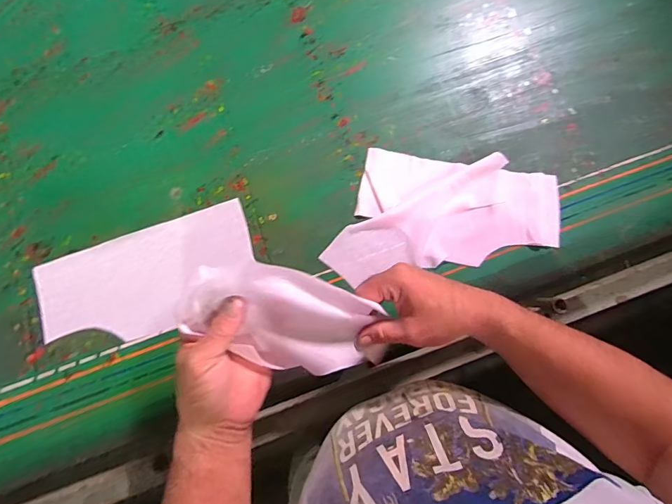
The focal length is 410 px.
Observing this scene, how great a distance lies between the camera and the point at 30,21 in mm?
723

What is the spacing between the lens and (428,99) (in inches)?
25.60

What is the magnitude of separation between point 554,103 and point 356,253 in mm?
408

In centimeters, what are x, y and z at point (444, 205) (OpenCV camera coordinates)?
(16.3, -7.1, 60.2)

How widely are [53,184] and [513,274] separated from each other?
2.394 ft

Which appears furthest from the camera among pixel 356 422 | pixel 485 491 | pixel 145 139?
pixel 145 139

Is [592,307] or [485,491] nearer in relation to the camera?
[485,491]

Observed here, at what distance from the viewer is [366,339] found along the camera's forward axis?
44.2 centimetres

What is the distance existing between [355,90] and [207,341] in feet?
1.534

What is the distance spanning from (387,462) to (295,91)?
21.48 inches

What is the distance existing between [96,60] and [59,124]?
12.9 cm

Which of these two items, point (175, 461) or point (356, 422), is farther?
point (356, 422)

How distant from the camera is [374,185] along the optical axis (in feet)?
2.031

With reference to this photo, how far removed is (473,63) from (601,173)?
0.889 feet

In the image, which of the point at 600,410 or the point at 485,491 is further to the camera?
the point at 600,410

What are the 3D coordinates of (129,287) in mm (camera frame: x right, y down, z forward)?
(-300, 48, 624)

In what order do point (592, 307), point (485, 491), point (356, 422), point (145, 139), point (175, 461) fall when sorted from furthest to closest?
1. point (145, 139)
2. point (592, 307)
3. point (356, 422)
4. point (175, 461)
5. point (485, 491)

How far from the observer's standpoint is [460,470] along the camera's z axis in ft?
1.134

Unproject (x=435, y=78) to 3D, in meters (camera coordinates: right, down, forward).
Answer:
(0.170, -0.295, 0.659)

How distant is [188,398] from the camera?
0.378 metres

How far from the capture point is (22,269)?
2.072 feet

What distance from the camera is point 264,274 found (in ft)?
1.196

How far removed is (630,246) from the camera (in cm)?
59.4
